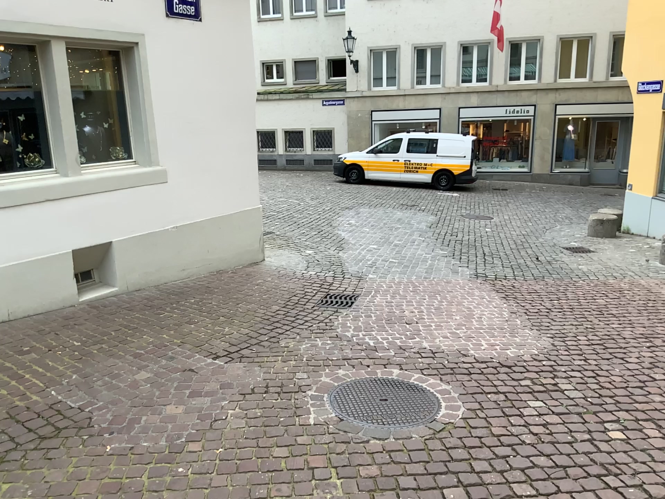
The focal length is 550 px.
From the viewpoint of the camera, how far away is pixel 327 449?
2906 millimetres

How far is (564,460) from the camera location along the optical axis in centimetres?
282

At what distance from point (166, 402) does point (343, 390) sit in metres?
1.13

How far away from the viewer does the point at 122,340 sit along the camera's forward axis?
448 centimetres

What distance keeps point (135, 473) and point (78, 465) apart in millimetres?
308

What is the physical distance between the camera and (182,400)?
11.4ft

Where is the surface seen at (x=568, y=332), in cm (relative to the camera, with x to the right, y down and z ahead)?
(211, 72, 481)

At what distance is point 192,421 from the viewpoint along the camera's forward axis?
3.20m

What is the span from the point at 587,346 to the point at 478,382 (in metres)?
1.30

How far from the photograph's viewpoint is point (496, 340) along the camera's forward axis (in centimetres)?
462

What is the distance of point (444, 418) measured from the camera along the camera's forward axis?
3.26 m

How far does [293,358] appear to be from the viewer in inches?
164

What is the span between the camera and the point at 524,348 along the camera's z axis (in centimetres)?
445

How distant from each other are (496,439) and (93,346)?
309 centimetres

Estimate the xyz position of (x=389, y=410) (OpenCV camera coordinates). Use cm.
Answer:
(38, 98, 336)

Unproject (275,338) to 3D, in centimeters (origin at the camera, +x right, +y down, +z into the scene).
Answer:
(-43, 73, 459)
